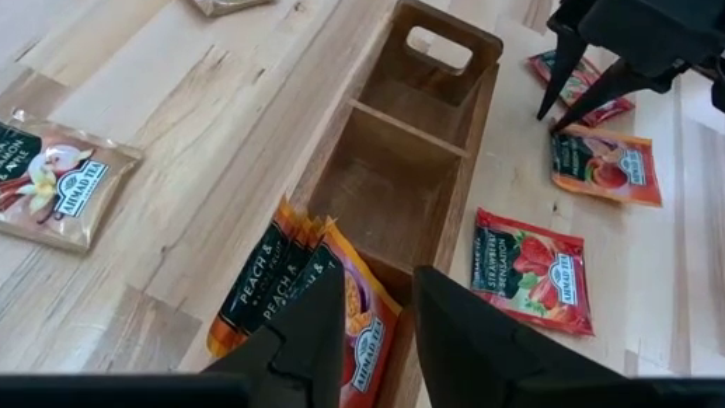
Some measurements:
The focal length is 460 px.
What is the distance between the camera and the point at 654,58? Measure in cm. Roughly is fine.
23 cm
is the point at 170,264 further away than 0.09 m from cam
yep
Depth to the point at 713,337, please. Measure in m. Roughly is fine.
0.29 m
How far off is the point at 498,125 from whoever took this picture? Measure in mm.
333 mm
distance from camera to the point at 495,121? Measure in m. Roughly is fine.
0.33 m
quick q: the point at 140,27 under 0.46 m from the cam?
yep
